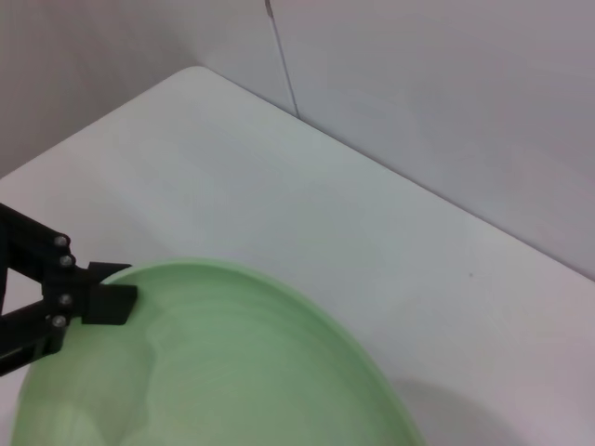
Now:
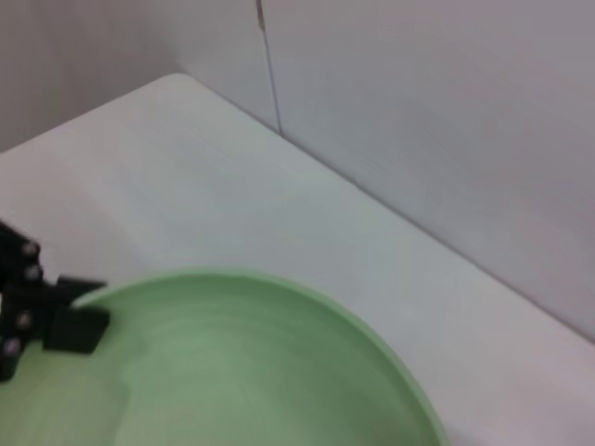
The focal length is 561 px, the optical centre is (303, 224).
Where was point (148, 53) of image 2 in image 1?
[163, 49]
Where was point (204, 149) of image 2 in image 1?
[224, 138]
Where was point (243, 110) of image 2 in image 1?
[259, 97]
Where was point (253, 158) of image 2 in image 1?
[272, 143]
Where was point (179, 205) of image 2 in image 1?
[205, 196]
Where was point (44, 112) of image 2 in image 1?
[70, 116]
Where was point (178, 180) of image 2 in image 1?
[202, 172]
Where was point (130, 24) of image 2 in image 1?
[143, 22]
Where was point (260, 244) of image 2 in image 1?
[286, 227]
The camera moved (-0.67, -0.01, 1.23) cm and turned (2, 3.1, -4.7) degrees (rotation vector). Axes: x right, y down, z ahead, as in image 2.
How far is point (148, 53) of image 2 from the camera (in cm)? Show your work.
Match in image 1: (163, 49)
Lens distortion: small
With the camera's turn undone = (163, 49) rotated by (-2, -3.1, 4.7) degrees = (146, 56)
Parallax in y = 56 - 53 = 3 px, too small to triangulate
Estimated depth ~ 73.1 cm
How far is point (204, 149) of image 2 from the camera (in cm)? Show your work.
Match in image 1: (224, 138)
Lens distortion: small
With the camera's turn undone = (224, 138) rotated by (-2, -3.1, 4.7) degrees = (200, 150)
Parallax in x = 200 - 204 = -4 px, too small to triangulate
Estimated depth ~ 60.2 cm
